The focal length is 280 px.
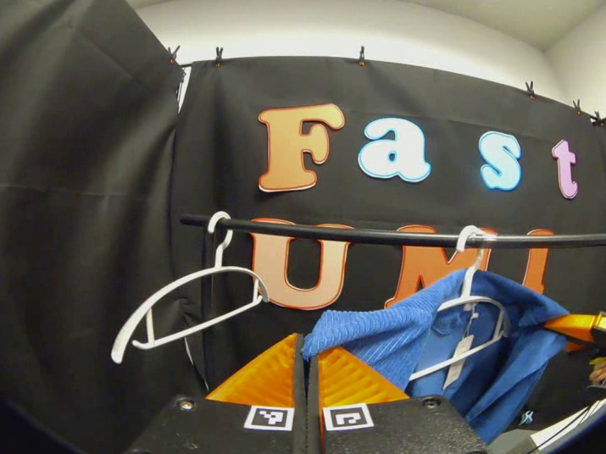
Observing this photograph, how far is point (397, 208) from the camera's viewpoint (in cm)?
73.5

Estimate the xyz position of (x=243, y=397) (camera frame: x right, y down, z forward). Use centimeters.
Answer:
(-2.2, 7.1, 7.8)

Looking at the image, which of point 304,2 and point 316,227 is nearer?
point 316,227

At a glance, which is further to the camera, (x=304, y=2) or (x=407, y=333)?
(x=304, y=2)

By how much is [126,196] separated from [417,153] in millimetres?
838

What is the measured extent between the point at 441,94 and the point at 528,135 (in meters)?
0.394

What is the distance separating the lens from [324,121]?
76.0cm

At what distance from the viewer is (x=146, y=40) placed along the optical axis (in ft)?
1.704

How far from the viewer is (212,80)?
788 millimetres

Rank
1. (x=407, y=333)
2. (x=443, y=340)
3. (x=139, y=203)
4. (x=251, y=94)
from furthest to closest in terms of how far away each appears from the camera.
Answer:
(x=251, y=94) → (x=139, y=203) → (x=443, y=340) → (x=407, y=333)

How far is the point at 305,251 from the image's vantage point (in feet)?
2.495

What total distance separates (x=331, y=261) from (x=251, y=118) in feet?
1.807

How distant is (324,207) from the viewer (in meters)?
0.750

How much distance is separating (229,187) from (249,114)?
0.891 ft

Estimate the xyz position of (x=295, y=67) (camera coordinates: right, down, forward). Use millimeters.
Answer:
(-29, -615, 774)

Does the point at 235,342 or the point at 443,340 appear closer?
the point at 443,340

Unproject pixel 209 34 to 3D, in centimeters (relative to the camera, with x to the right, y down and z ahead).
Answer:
(-39.1, -87.4, 78.3)

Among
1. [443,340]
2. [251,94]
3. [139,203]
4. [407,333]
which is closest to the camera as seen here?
[407,333]

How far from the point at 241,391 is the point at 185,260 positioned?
0.783 metres

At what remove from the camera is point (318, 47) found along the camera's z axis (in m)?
0.781

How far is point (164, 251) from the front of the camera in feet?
2.446

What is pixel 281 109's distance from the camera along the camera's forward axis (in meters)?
0.767

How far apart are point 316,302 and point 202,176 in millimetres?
549
